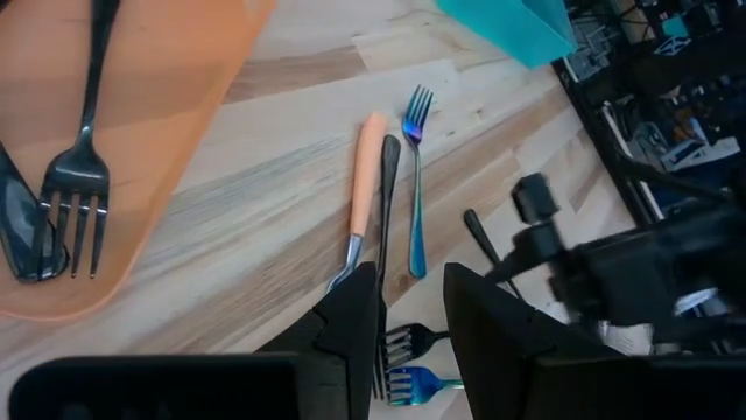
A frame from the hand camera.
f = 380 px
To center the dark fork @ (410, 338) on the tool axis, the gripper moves 1.4 cm right and 12.6 cm down.
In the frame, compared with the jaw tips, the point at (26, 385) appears lower.
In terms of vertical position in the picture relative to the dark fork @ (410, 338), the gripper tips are further up.
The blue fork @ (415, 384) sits 18.3 cm from the gripper's fingertips.
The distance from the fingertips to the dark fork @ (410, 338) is 18.3 cm.
